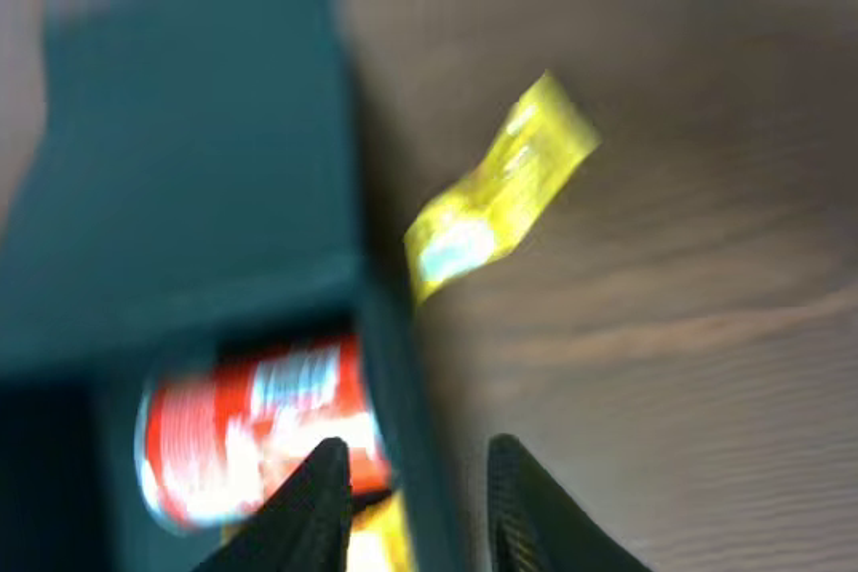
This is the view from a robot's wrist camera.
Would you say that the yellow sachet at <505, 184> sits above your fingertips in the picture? yes
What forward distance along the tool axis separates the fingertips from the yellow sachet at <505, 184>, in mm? 171
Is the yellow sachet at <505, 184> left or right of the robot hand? right
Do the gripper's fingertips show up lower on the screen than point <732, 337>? yes
